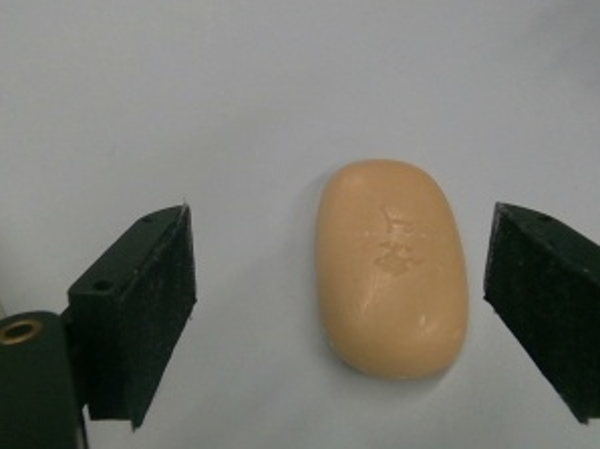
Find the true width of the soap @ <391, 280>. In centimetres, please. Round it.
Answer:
6cm
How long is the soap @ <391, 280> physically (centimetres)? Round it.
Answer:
9cm
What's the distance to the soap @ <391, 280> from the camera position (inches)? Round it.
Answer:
6in
